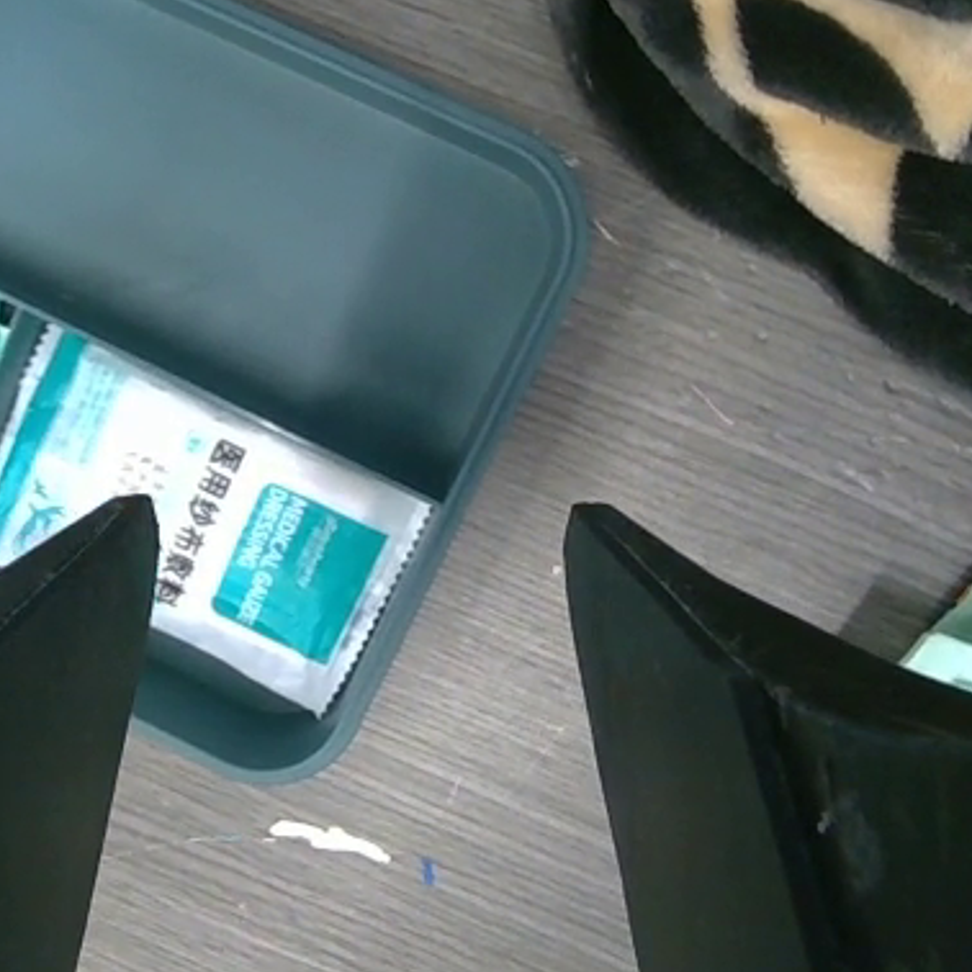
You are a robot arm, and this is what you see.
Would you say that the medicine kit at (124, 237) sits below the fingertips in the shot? no
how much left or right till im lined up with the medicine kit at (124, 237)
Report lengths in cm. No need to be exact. left: 6 cm
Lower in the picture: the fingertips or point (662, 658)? point (662, 658)
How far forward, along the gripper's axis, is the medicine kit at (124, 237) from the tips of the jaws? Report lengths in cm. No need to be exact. 10 cm
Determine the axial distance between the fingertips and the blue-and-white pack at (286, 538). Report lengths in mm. 46 mm
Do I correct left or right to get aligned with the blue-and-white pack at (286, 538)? left
